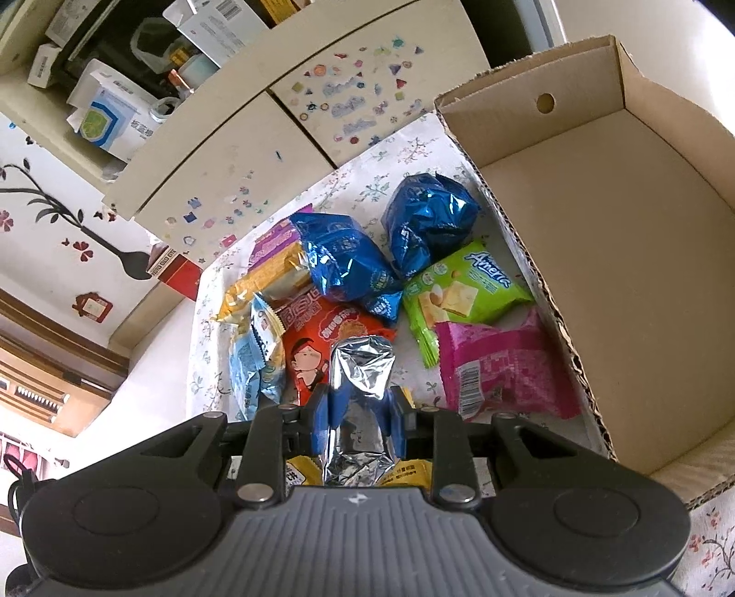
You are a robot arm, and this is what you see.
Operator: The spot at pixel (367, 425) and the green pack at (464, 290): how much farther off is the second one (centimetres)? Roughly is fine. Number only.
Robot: 10
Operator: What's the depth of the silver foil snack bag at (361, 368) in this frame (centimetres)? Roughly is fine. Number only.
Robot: 13
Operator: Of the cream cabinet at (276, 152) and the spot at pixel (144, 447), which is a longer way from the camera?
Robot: cream cabinet at (276, 152)
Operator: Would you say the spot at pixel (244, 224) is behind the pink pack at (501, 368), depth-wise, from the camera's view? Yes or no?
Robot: Yes
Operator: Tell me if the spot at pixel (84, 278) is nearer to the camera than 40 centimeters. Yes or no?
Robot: No
